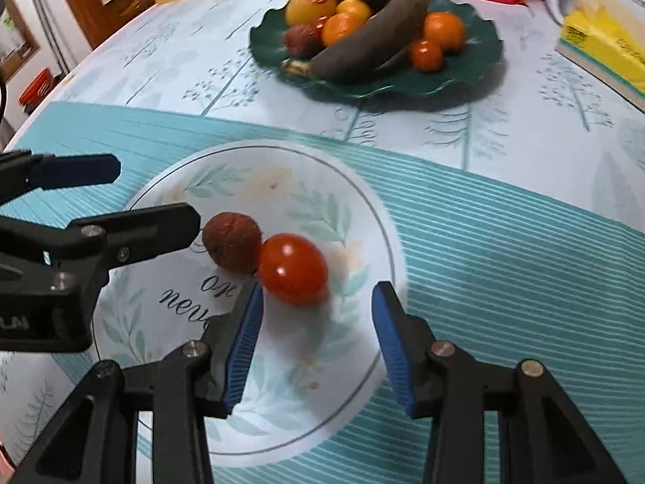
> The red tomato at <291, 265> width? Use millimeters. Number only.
32
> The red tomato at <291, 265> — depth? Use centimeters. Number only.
13.6
